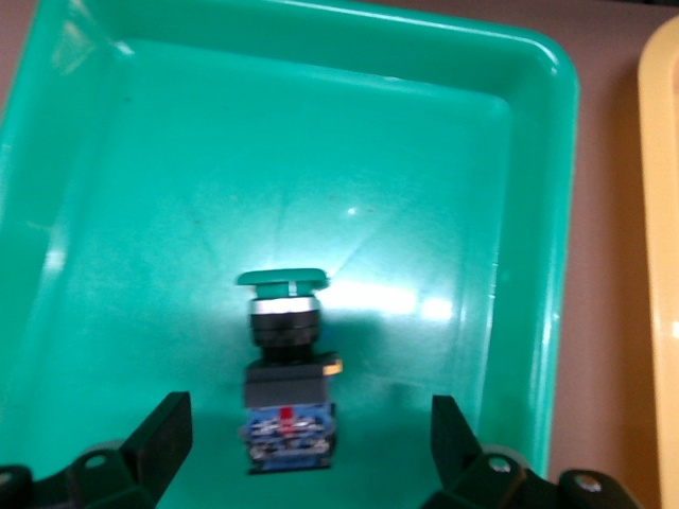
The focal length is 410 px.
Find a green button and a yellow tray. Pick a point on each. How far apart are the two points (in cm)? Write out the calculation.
Green button: at (283, 372), depth: about 15.8 cm
Yellow tray: at (659, 212), depth: about 17.5 cm
Difference across the image: about 17.2 cm
Depth difference = 17.5 - 15.8 = 1.7 cm
Straight-line distance = sqrt(difference across the image^2 + depth difference^2) = sqrt(17.2^2 + 1.7^2) = 17.3 cm
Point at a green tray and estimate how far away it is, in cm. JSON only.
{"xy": [477, 212], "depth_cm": 20.1}
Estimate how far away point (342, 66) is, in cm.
20.9
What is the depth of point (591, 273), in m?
0.197
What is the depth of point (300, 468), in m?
0.157
